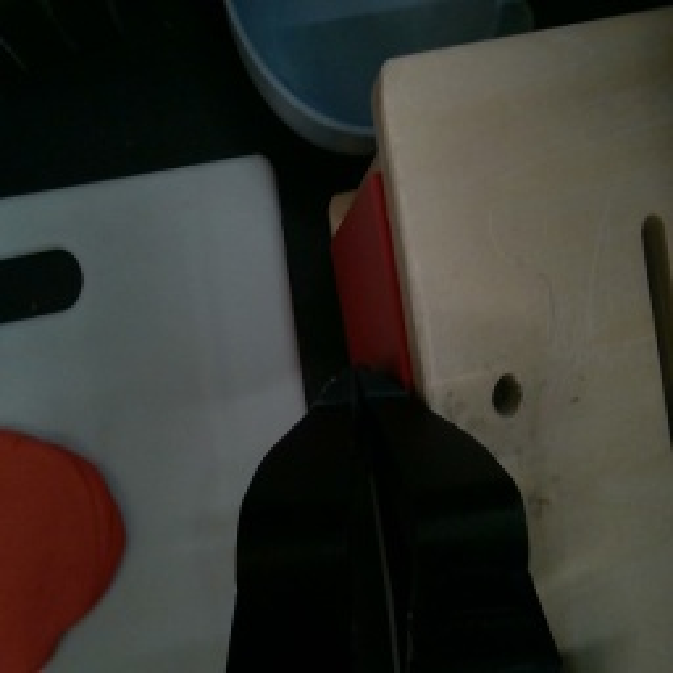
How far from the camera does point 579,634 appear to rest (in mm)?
111

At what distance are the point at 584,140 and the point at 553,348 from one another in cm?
4.5

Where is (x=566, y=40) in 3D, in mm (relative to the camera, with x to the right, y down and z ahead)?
(66, -63, 115)

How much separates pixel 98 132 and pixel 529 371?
0.708 ft

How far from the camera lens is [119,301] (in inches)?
7.99

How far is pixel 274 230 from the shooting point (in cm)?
20.9

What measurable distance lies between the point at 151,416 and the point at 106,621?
0.242 feet

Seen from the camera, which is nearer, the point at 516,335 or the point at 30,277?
the point at 516,335

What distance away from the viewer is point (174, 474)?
0.652ft

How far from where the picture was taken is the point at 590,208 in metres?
0.114

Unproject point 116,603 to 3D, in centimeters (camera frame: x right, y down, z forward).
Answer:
(-10.3, 9.4, 19.3)

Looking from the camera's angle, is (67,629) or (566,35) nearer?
(566,35)

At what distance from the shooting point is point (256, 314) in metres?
0.207

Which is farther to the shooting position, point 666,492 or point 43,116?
point 43,116

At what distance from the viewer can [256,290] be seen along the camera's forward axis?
207 millimetres

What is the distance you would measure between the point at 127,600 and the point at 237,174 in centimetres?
16.4

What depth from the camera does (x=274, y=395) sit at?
20.6cm

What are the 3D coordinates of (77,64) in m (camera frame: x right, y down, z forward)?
(-0.130, -0.104, 0.207)

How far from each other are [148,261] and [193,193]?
3.4 centimetres

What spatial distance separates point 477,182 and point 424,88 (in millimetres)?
24

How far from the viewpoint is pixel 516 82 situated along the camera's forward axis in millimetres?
113
